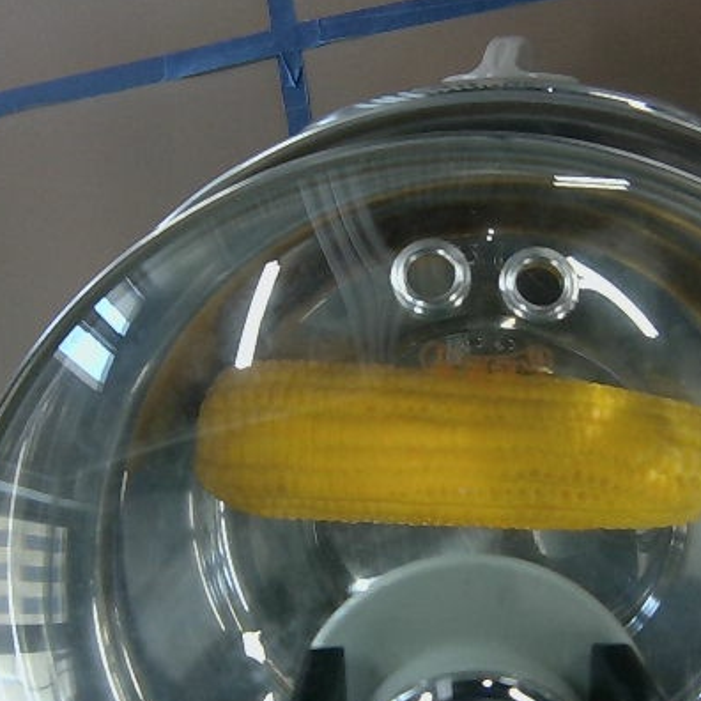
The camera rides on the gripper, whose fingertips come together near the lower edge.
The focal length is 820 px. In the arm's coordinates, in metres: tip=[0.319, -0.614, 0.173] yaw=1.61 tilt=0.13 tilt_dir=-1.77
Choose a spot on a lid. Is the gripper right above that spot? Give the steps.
Lid: at (408, 298)
Going straight down, the gripper lands at: (467, 690)
Gap right in the image ≈ -0.020 m
Gap up in the image ≈ 0.081 m
Image right, in the arm's axes = (cos(yaw), sin(yaw)) = (cos(1.61), sin(1.61)) = (-0.039, 0.999)
Image up, in the arm's axes = (-sin(yaw), cos(yaw)) = (-0.999, -0.039)
Move = gap right × image right + gap up × image up = -0.020 × (-0.039, 0.999) + 0.081 × (-0.999, -0.039) = (-0.080, -0.023) m
Target = tip + move = (0.319, -0.614) + (-0.080, -0.023) = (0.239, -0.637) m
Distance to move = √((-0.080)² + (-0.023)²) = 0.083 m
Lined up (within 0.02 m)? 0.083 ≥ 0.02, so no
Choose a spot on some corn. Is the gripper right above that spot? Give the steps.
Corn: at (301, 439)
Going straight down, the gripper lands at: (467, 690)
Gap right in the image ≈ -0.049 m
Gap up in the image ≈ 0.041 m
Image right, in the arm's axes = (cos(yaw), sin(yaw)) = (cos(1.61), sin(1.61)) = (-0.039, 0.999)
Image up, in the arm's axes = (-sin(yaw), cos(yaw)) = (-0.999, -0.039)
Move = gap right × image right + gap up × image up = -0.049 × (-0.039, 0.999) + 0.041 × (-0.999, -0.039) = (-0.039, -0.051) m
Target = tip + move = (0.319, -0.614) + (-0.039, -0.051) = (0.280, -0.665) m
Distance to move = √((-0.039)² + (-0.051)²) = 0.064 m
Lined up (within 0.02 m)? 0.064 ≥ 0.02, so no
